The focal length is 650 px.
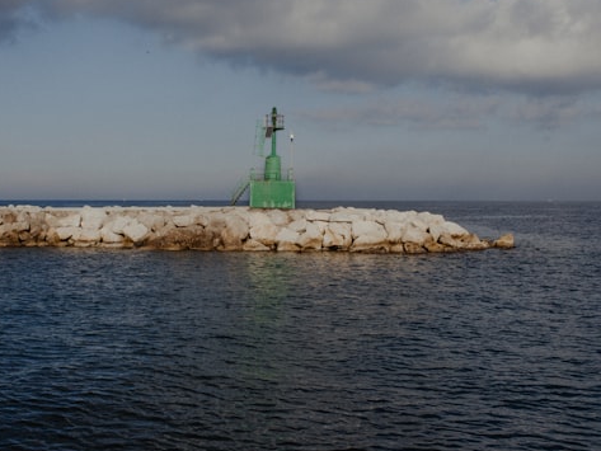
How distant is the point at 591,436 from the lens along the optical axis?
49.3ft

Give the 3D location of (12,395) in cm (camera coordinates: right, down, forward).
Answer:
(-712, 416, 1616)

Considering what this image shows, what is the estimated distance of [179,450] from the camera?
13.3 meters

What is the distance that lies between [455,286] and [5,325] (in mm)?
22454

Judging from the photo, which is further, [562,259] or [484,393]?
[562,259]

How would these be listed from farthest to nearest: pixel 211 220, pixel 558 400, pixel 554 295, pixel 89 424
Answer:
pixel 211 220
pixel 554 295
pixel 558 400
pixel 89 424

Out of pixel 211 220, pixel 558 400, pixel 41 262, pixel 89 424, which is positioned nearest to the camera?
pixel 89 424

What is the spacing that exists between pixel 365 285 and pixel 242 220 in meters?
17.2

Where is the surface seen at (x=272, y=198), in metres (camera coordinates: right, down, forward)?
(-2.56, -2.41, 57.81)

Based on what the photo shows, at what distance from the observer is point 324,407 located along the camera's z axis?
16090 mm

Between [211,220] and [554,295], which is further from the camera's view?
[211,220]

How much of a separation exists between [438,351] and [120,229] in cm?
3396

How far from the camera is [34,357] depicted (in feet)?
64.8

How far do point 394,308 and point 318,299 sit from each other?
355cm

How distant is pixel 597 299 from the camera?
34157mm

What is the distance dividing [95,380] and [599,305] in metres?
24.3

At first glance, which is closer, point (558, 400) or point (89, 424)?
point (89, 424)

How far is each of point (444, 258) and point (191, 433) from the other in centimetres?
3701

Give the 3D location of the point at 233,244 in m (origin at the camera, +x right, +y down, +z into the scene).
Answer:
(-5.16, 1.38, 49.52)

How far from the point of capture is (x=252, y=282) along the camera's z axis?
34451 millimetres

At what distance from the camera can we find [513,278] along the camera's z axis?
1578 inches

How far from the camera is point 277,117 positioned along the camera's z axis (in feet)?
186

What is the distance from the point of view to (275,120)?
2228 inches
